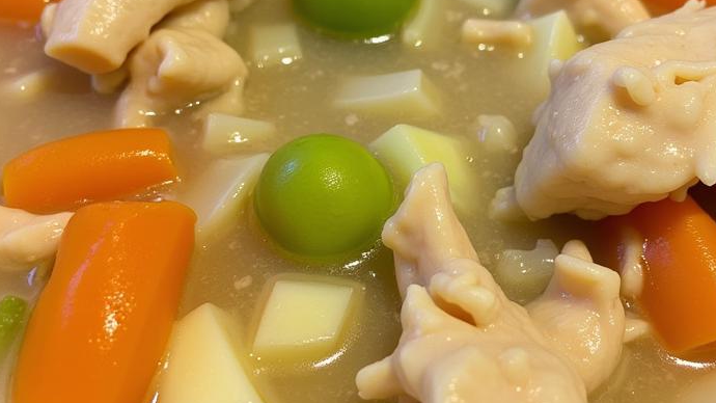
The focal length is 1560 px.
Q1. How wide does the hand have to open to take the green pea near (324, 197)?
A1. 1.0 cm

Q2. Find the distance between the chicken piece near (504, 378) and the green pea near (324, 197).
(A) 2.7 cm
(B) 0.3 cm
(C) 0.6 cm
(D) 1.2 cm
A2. A

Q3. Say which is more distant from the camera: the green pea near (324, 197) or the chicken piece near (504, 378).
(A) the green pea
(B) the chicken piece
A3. A

